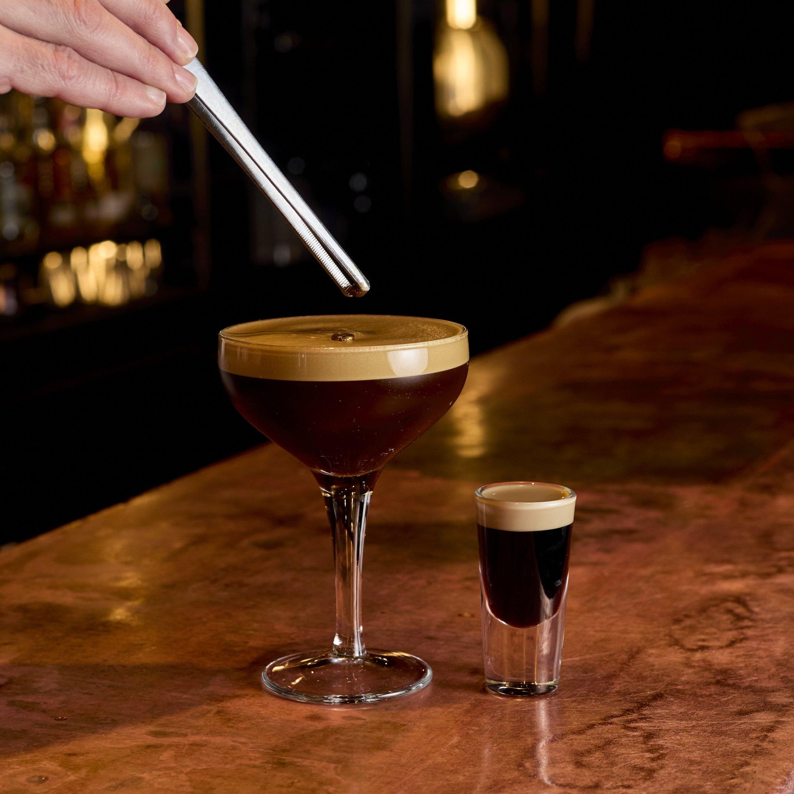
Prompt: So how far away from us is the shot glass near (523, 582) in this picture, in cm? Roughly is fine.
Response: 67

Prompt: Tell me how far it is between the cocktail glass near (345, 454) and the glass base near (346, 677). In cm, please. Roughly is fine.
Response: 9

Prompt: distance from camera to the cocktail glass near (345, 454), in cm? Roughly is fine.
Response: 70

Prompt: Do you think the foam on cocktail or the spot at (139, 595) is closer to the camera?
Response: foam on cocktail

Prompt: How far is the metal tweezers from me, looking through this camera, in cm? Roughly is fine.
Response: 66

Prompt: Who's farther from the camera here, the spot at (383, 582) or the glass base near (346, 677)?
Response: spot at (383, 582)

